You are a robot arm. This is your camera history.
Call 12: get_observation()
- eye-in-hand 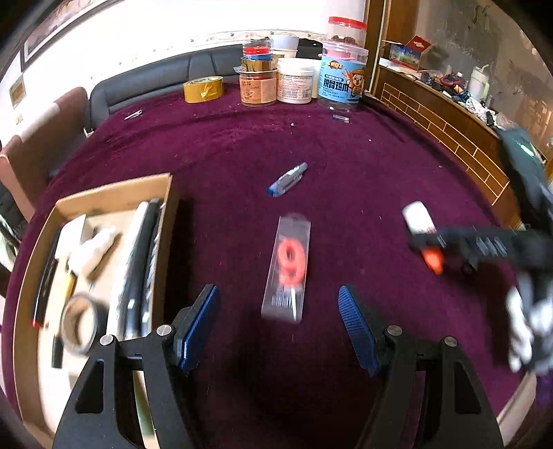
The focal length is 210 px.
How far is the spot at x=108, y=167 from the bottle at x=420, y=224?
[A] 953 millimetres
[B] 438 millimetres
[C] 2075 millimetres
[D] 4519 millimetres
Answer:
B
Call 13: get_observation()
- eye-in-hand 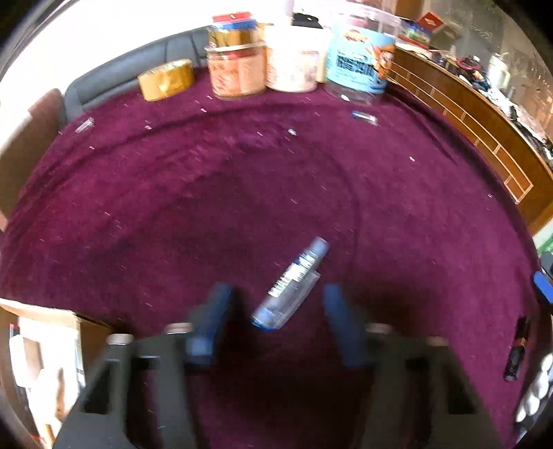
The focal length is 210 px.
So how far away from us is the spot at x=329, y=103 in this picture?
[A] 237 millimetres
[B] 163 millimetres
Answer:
A
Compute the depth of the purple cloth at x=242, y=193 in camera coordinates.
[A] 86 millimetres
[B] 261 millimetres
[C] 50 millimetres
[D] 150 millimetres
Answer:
D
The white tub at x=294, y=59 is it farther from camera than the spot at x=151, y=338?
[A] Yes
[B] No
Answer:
A
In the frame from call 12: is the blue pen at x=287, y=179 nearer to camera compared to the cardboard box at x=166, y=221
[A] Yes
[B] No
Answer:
B
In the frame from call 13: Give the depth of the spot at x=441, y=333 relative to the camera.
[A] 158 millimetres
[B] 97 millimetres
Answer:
B
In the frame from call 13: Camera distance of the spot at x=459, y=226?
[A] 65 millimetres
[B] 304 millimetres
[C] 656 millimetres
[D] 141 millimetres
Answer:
D
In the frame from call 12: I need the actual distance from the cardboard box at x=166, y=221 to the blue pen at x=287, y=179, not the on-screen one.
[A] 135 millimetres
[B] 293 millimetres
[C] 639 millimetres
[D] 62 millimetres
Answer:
A
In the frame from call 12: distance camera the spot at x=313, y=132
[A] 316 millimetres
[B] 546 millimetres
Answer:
A
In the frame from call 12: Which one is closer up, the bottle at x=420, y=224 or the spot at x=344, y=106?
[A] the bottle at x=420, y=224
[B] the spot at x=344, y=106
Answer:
A
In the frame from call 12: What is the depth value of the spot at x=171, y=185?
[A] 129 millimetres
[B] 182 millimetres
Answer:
B
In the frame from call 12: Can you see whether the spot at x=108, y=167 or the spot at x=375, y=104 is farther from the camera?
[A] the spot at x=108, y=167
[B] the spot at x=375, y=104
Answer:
B
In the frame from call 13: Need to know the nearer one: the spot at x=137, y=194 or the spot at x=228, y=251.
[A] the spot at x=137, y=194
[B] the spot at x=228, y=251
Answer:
B
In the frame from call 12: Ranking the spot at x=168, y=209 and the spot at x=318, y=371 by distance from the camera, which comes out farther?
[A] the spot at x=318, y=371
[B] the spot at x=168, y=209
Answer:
B
